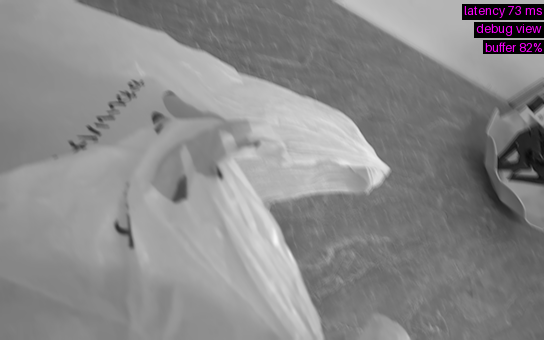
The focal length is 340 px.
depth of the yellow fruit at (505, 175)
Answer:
roughly 54.6 cm
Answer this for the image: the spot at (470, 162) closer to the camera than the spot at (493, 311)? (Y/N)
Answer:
N
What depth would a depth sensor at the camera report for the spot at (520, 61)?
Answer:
roughly 72.6 cm
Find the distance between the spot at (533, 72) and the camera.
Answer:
roughly 75.2 cm
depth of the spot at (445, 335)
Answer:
roughly 40.0 cm
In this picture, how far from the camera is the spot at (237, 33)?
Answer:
roughly 46.8 cm
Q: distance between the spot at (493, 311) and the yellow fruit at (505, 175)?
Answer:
roughly 22.7 cm
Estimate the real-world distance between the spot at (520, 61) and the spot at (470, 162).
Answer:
roughly 32.9 cm
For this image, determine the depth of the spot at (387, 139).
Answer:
roughly 51.4 cm
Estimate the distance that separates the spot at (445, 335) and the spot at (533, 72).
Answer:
roughly 69.3 cm
